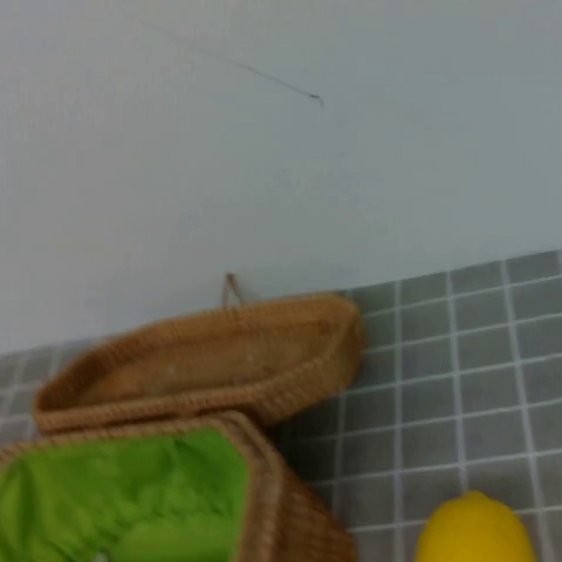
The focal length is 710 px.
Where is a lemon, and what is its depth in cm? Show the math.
Location: (474, 533)
Endpoints: (424, 526), (525, 526)
Apparent span = 525 − 424 = 101 px
True span ≈ 6.0 cm
Depth = focal length × true span ÷ apparent span = 710 × 6.0 ÷ 101 = 42.2 cm
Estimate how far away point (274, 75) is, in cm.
52.2
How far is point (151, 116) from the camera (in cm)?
55.7
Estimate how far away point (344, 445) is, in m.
0.564
